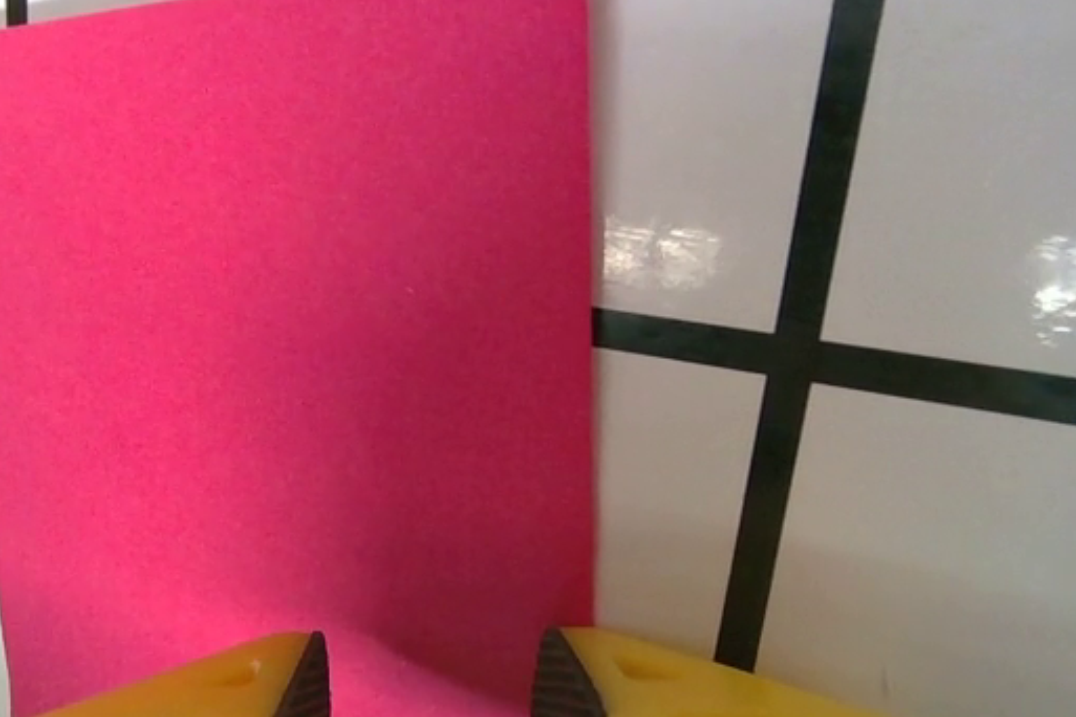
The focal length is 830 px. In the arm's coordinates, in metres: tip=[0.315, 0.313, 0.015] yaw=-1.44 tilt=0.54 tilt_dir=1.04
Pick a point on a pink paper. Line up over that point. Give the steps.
Pink paper: pixel (269, 229)
Where the gripper would land: (455, 653)
Gap right in the picture ≈ -0.022 m
Gap up in the picture ≈ 0.049 m
Picture right, in the arm's axes = (cos(yaw), sin(yaw)) = (cos(-1.44), sin(-1.44)) = (0.130, -0.991)
Picture up, in the arm's axes = (-sin(yaw), cos(yaw)) = (0.991, 0.130)
Move = gap right × picture right + gap up × picture up = -0.022 × (0.130, -0.991) + 0.049 × (0.991, 0.130) = (0.046, 0.028) m
Goal = tip + move = (0.315, 0.313) + (0.046, 0.028) = (0.361, 0.341) m
Distance to move = √(0.046² + 0.028²) = 0.054 m
Lined up before the move (within 0.02 m)? 0.054 ≥ 0.02, so no
